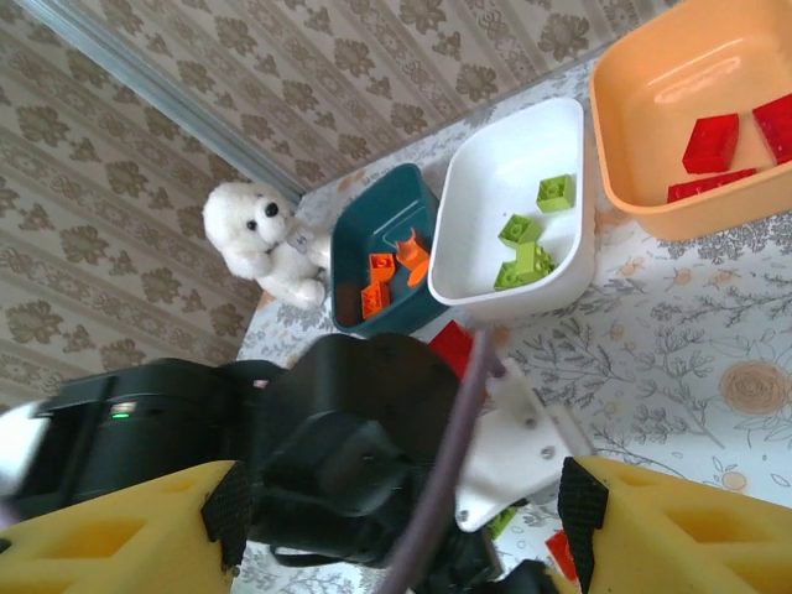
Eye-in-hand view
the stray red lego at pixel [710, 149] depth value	408 millimetres
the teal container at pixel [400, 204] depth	712 millimetres
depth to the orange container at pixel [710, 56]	478 millimetres
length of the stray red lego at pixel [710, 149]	52 millimetres
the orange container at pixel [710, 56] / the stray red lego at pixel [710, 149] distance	141 millimetres
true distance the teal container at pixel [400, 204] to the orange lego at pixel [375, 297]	164 millimetres
